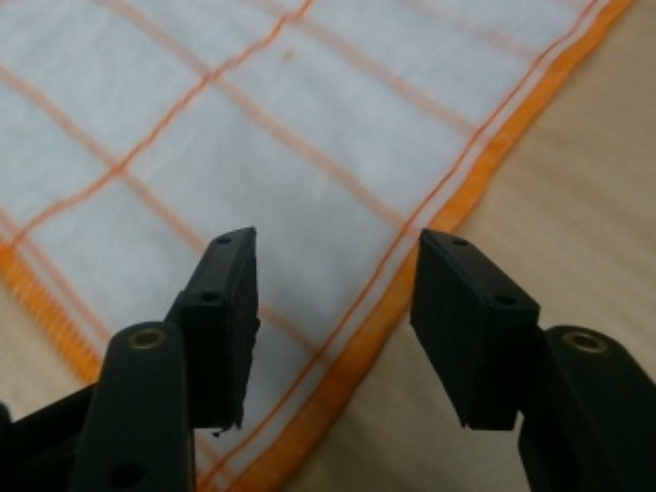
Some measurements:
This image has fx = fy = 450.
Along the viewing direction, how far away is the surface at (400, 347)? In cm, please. 12.4 cm
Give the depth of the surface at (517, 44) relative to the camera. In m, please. 0.173 m
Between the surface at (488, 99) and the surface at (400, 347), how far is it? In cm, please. 9.3 cm
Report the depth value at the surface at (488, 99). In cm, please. 15.9 cm
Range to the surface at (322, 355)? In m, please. 0.120 m
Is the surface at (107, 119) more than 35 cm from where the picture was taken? no
